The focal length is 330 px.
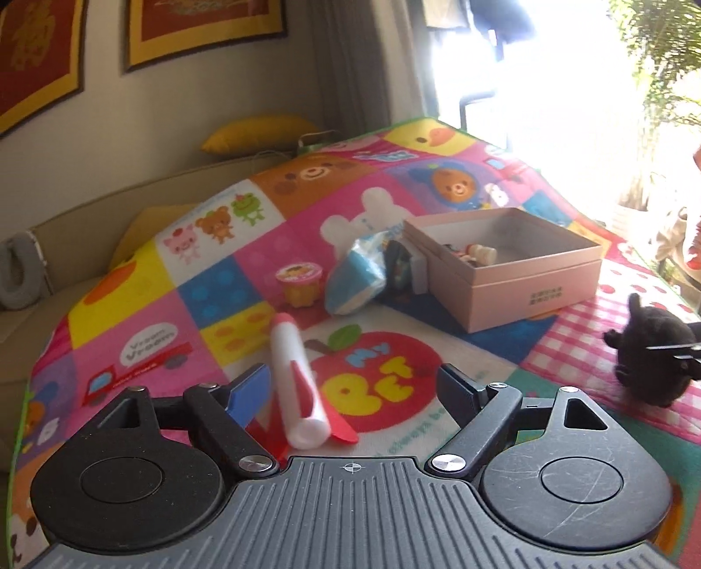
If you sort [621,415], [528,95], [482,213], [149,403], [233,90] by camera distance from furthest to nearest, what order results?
[528,95] → [233,90] → [482,213] → [621,415] → [149,403]

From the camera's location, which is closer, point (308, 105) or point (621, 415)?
point (621, 415)

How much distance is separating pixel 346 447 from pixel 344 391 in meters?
0.06

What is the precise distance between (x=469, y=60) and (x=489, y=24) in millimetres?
1280

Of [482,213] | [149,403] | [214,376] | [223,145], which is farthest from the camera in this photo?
[223,145]

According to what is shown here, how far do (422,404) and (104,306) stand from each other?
0.45 metres

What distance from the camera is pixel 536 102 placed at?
6.529 ft

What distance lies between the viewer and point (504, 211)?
472 millimetres

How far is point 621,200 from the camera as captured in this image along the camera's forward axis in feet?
4.30

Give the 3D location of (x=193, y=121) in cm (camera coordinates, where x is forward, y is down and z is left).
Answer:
(107.5, -66.7, 63.0)

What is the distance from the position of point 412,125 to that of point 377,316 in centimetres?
61.2

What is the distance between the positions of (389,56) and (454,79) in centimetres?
273.3

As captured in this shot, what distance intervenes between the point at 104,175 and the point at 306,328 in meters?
1.26

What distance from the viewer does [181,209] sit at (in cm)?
83.8

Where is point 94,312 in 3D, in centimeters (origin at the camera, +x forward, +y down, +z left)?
(37.9, 3.5, 38.3)

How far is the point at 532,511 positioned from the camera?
4.0 cm

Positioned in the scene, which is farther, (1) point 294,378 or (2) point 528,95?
(2) point 528,95

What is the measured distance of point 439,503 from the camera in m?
0.05

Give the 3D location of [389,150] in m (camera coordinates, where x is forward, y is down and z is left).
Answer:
(0.718, -0.325, -0.089)

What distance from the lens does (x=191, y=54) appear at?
96.3 cm

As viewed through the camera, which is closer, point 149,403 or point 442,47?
point 149,403

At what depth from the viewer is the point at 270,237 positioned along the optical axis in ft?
1.57

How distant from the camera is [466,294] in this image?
0.30m
